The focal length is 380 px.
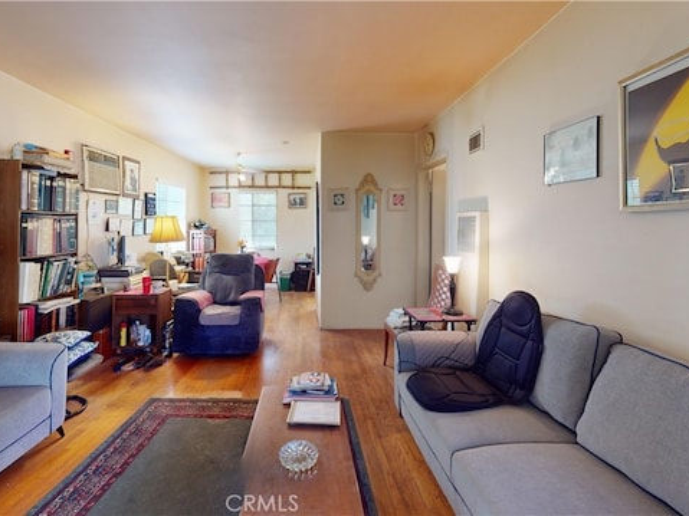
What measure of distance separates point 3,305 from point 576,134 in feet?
13.0

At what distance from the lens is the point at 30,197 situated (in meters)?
2.77

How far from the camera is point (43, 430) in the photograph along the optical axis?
205 centimetres

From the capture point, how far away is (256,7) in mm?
2095

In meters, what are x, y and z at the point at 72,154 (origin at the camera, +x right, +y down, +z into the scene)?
(-2.73, -1.04, 3.67)

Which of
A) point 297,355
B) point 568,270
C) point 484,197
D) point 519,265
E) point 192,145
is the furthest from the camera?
point 192,145

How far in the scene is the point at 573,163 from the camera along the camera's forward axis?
87.8 inches

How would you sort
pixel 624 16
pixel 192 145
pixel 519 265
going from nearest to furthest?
1. pixel 624 16
2. pixel 519 265
3. pixel 192 145

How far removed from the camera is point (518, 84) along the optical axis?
2.79m

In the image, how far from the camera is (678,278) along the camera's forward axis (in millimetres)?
1668

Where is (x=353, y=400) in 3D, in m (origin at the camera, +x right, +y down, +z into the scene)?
(0.06, 1.09, 2.96)

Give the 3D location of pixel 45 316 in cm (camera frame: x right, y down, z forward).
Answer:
(-244, 48, 297)

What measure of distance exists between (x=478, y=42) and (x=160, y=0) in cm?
196

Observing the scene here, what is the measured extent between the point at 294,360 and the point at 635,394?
2.87 metres

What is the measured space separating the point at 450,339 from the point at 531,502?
1276 mm

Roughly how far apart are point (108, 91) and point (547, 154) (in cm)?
352

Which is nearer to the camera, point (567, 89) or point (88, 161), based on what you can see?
point (567, 89)

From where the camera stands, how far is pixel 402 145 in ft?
16.5

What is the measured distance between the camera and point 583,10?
2.15 metres

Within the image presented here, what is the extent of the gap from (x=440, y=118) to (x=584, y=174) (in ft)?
7.92

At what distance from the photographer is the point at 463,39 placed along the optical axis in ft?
8.37

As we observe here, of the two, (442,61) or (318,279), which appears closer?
(442,61)

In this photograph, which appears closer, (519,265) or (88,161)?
(519,265)
